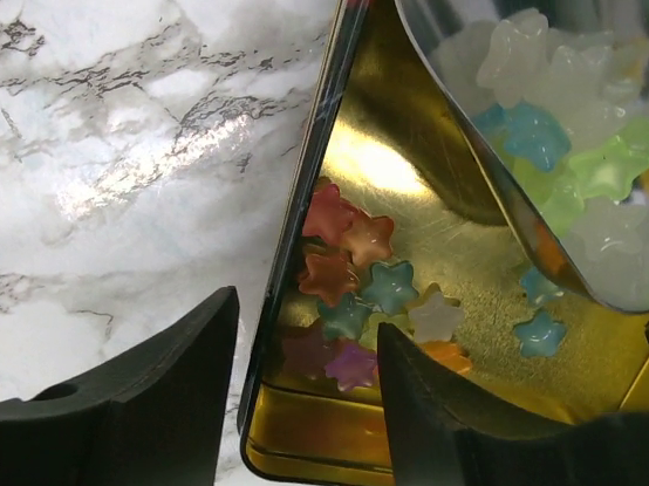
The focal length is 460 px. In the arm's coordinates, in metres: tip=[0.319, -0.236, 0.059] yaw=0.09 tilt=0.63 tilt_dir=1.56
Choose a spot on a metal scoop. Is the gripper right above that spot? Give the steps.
Metal scoop: pixel (637, 268)
Spot straight below the gripper: (301, 304)
Offset right in the image ≈ 0.085 m
Offset up in the image ≈ 0.027 m
Image right, in the arm's axes = (cos(yaw), sin(yaw)) = (cos(0.09), sin(0.09)) = (0.996, 0.090)
Image up, in the arm's axes = (-sin(yaw), cos(yaw)) = (-0.090, 0.996)
Move = offset right × image right + offset up × image up = 0.085 × (0.996, 0.090) + 0.027 × (-0.090, 0.996) = (0.082, 0.035) m
Target = tip + move = (0.319, -0.236) + (0.082, 0.035) = (0.401, -0.201) m
Distance to move = √(0.082² + 0.035²) = 0.089 m
Lined up (within 0.02 m)? 0.089 ≥ 0.02, so no
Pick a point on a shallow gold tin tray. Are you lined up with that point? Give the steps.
Shallow gold tin tray: pixel (400, 161)
Spot straight below the gripper: (301, 304)
Offset right in the image ≈ 0.037 m
Offset up in the image ≈ 0.055 m
Image right, in the arm's axes = (cos(yaw), sin(yaw)) = (cos(0.09), sin(0.09)) = (0.996, 0.090)
Image up, in the arm's axes = (-sin(yaw), cos(yaw)) = (-0.090, 0.996)
Move = offset right × image right + offset up × image up = 0.037 × (0.996, 0.090) + 0.055 × (-0.090, 0.996) = (0.032, 0.058) m
Target = tip + move = (0.319, -0.236) + (0.032, 0.058) = (0.351, -0.178) m
Distance to move = √(0.032² + 0.058²) = 0.066 m
Lined up (within 0.02 m)? 0.066 ≥ 0.02, so no
